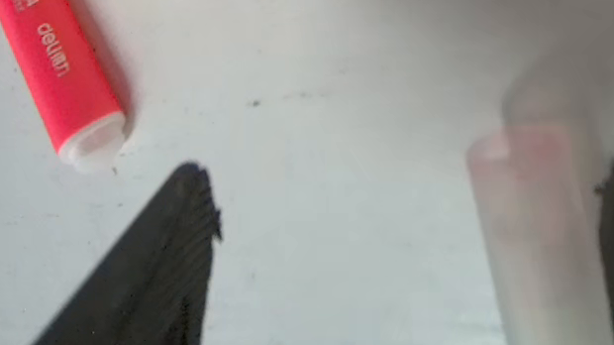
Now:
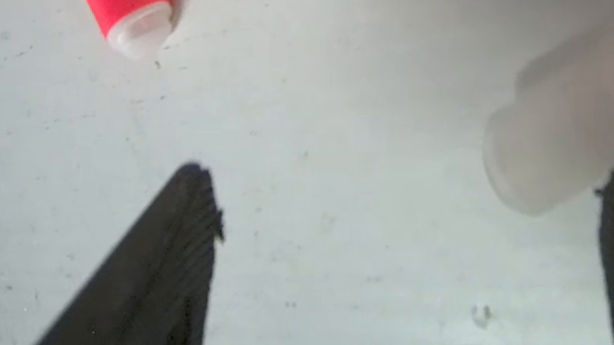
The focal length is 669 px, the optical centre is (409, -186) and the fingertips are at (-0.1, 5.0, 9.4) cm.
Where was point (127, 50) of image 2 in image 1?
[79, 165]
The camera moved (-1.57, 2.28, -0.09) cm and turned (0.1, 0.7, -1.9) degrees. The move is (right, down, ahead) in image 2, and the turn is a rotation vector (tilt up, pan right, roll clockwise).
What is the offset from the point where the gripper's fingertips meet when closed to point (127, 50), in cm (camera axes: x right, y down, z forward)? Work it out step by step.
In image 1: (79, 165)
Lens distortion: small
With the camera's turn undone = (79, 165) rotated by (-0.1, -0.7, 1.9) degrees = (57, 157)
Parallax in y = 157 - 50 = 107 px
Pixels from centre = 157 - (-186) = 343 px
Depth = (focal length * move down - pixels from centre * move ahead) / parallax = (669 * 2.28 - 343 * (-0.09)) / 107 = (1525.32 - (-30.87)) / 107 = 1556.19 / 107 = 14.5 cm
Right of the camera ≈ -6.2 cm
Down from the camera ≈ 4.8 cm
Offset = (right, down, depth) - fingertips = (-6.2, 4.8, 14.5) - (-0.1, 5.0, 9.4) = (-6.1, -0.2, 5.1) cm
Would closing now pinch that exact spot? no
